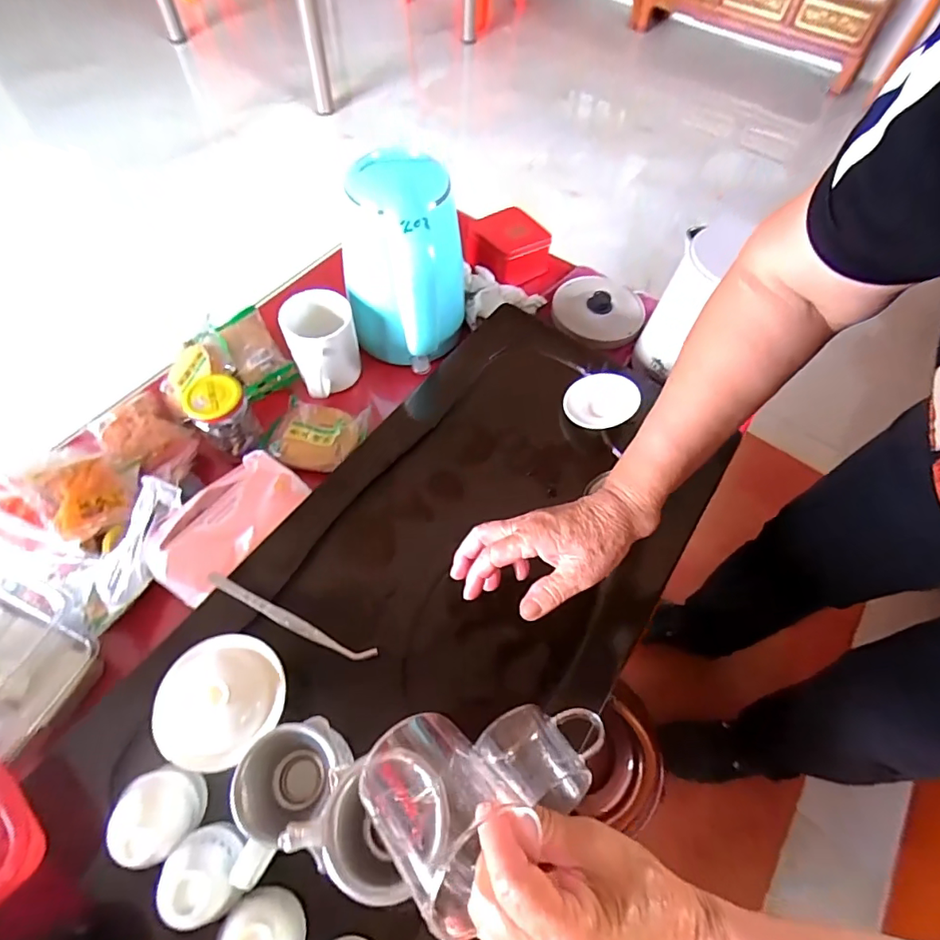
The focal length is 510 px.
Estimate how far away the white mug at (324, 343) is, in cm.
63.1
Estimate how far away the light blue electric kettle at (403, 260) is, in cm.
60.6
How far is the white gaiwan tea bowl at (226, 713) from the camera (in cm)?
40.2
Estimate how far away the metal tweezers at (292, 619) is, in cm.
45.6
